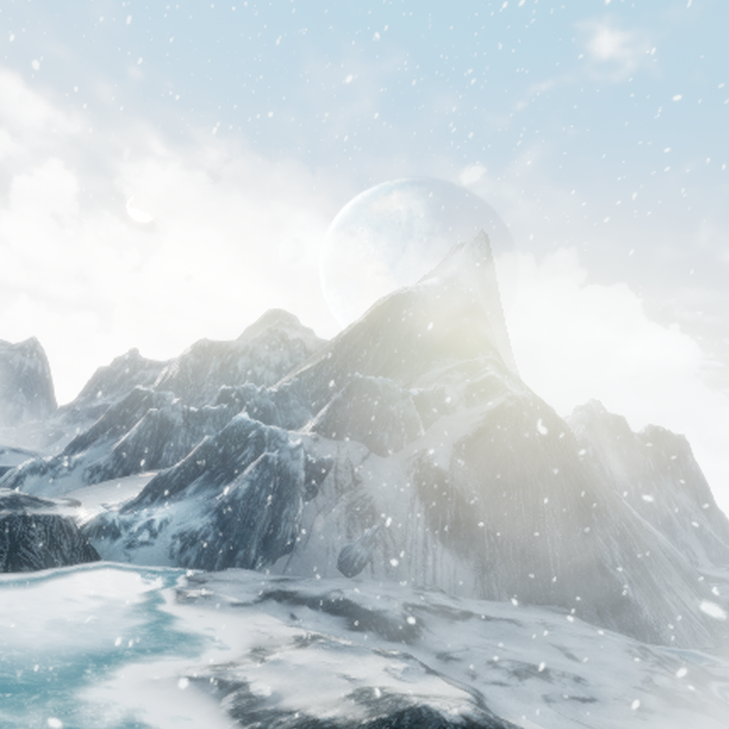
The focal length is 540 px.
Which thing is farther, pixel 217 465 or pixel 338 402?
pixel 338 402

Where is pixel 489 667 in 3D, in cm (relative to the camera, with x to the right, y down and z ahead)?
(294, 696, 1326)

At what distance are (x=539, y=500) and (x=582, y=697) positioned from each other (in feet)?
47.6

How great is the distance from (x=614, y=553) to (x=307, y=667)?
65.2 feet

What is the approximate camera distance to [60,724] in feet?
26.9

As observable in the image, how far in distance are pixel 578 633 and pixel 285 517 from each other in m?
11.7

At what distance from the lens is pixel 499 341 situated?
55.1 meters

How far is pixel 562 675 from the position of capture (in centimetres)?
1365

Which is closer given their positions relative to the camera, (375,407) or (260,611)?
(260,611)

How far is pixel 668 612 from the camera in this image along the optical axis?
80.2ft

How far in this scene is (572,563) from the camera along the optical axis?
81.2ft

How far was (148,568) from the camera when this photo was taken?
19.4 meters

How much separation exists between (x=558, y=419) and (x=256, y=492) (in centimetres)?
1819

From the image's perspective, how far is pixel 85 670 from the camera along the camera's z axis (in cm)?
1028

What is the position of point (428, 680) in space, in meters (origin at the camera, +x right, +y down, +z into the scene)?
(1.23, 5.86, 10.77)

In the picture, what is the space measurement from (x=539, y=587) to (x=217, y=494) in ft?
46.4

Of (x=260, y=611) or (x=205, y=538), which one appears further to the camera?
(x=205, y=538)

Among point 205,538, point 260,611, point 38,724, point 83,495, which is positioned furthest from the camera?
point 83,495

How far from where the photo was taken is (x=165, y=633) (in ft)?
42.6

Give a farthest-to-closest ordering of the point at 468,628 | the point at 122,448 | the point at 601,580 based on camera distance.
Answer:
the point at 122,448
the point at 601,580
the point at 468,628

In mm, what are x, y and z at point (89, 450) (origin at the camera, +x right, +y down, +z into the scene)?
(-16655, 5124, 34697)

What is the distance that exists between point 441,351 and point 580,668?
105 ft

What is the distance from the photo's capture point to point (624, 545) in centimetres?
2676
